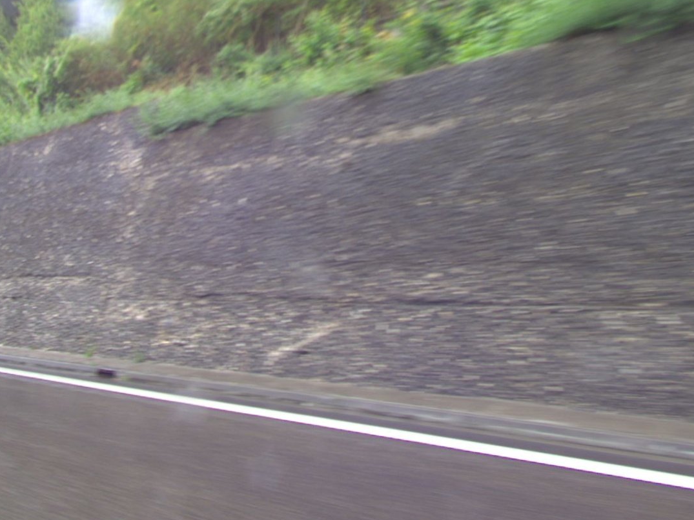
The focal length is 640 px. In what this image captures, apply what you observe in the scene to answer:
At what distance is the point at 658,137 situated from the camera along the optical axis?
7185mm

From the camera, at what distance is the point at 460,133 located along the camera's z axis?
8.53m

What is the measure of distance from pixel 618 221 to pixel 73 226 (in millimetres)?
10241

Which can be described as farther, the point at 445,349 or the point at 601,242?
the point at 445,349

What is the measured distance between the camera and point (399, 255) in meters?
8.50

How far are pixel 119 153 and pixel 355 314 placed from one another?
7031 mm

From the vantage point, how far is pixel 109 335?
11164mm

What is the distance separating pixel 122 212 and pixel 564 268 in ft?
27.4

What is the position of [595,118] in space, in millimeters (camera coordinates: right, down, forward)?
(2665, -1500, 7606)

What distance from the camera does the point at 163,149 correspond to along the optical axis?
12.0 metres

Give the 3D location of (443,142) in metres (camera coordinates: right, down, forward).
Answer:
(1.20, -1.45, 8.59)

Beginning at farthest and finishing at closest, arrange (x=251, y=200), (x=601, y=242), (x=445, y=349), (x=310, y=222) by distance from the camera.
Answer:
(x=251, y=200) → (x=310, y=222) → (x=445, y=349) → (x=601, y=242)

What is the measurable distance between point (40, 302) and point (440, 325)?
903 centimetres

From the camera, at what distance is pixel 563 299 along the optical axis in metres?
7.25

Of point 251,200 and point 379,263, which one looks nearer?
point 379,263

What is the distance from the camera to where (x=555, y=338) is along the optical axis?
282 inches

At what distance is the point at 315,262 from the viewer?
9.10 metres

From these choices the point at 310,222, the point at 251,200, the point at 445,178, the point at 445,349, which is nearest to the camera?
the point at 445,349

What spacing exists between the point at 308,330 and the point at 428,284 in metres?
1.80

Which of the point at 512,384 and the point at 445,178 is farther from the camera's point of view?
the point at 445,178

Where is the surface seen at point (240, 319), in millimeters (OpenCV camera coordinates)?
(-1598, 869, 9464)

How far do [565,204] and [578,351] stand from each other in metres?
1.58

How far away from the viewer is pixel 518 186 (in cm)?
783
